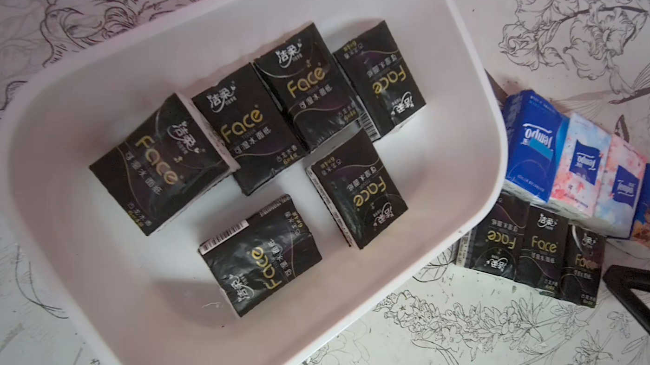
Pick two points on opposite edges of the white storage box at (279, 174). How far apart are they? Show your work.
Actual size ≈ 23.9 cm
Edge pixels: (44, 275), (488, 85)
Size in pixels = √((488 - 44)² + (275 - 85)²) = 483 px
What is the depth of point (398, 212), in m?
0.218
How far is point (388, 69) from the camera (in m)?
0.205
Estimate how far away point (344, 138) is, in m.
0.222
